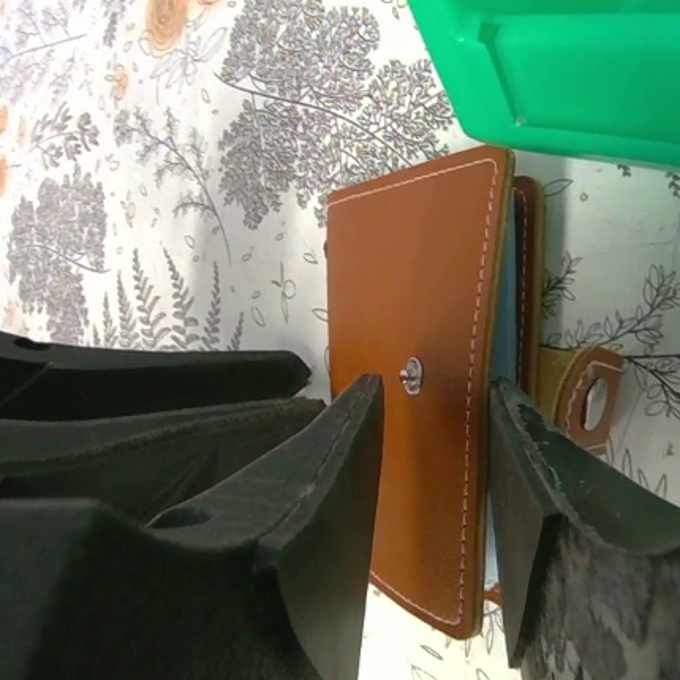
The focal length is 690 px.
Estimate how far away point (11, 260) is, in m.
0.435
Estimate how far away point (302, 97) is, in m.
0.233
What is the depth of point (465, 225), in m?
0.147
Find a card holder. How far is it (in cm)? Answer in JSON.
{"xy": [437, 225], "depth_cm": 15.4}
